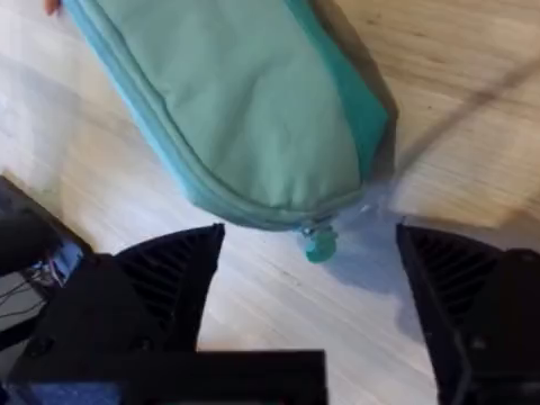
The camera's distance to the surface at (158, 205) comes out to 34.3 cm.
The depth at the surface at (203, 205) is 17.7 cm.
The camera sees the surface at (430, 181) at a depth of 19.6 cm.
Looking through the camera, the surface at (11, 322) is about 260.0 cm away.
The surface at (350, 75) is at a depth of 18.6 cm.
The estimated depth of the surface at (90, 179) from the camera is 39.8 cm.
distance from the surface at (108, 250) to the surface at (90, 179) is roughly 7.1 cm
